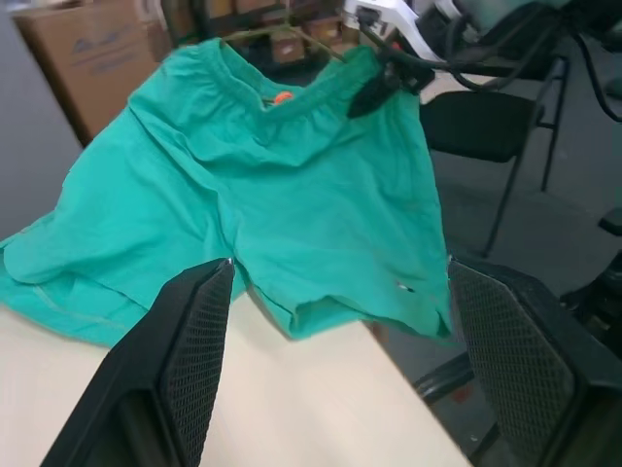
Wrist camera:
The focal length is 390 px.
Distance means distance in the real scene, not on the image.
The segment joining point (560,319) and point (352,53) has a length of 32.8 cm.
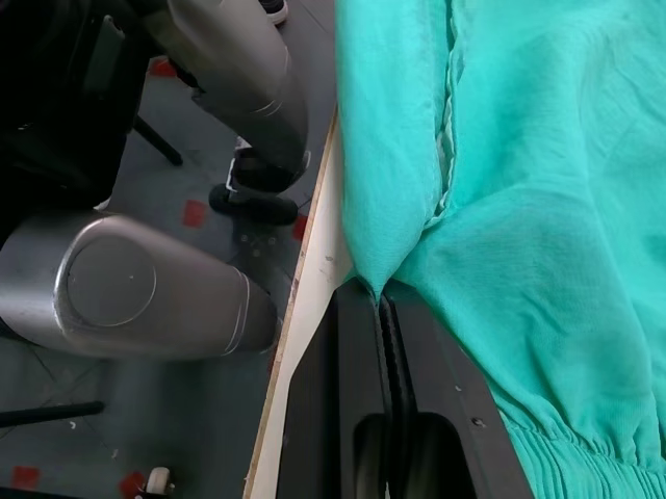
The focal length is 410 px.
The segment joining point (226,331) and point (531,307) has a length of 30.6 cm.
